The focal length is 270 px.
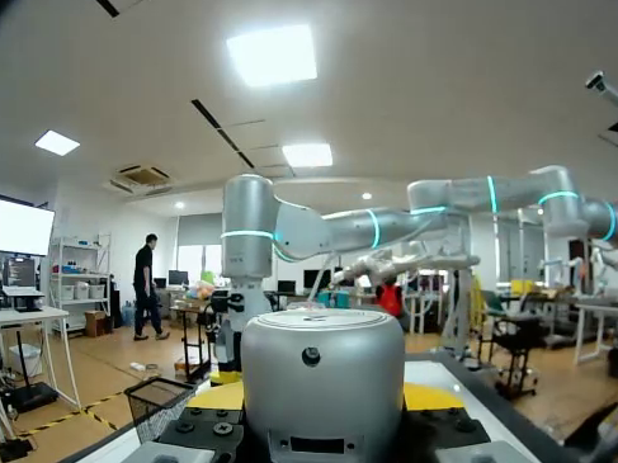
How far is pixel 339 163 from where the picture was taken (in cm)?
373.7

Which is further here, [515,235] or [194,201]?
[194,201]

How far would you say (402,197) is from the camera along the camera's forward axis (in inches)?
186.59

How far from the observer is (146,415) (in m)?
0.211

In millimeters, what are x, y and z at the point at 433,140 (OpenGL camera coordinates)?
(1446, 1141, -2847)

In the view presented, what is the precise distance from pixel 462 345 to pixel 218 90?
10.330ft

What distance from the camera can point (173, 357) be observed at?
2738 mm

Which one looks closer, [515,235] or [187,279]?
[515,235]

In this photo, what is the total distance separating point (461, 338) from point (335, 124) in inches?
98.06

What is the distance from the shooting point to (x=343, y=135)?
296.9cm

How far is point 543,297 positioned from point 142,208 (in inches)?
275.73

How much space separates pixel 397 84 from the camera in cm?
200.6

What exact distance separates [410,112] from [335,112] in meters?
0.751

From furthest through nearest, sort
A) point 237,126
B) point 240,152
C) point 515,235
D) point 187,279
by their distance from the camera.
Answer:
1. point 187,279
2. point 515,235
3. point 240,152
4. point 237,126

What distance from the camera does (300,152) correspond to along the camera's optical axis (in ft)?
11.202

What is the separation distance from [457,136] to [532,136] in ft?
3.176

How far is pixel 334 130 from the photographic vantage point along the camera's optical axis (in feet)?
9.467

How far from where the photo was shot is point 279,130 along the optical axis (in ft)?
9.492

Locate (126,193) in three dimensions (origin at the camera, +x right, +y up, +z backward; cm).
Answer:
(-351.7, 85.9, -429.2)

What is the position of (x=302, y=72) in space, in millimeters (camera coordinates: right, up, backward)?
(-74, 1287, -1898)

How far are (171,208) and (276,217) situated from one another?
17.691 feet

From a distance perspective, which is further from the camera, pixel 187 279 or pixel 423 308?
pixel 187 279

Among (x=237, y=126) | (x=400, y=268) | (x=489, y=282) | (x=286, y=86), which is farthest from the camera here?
(x=489, y=282)
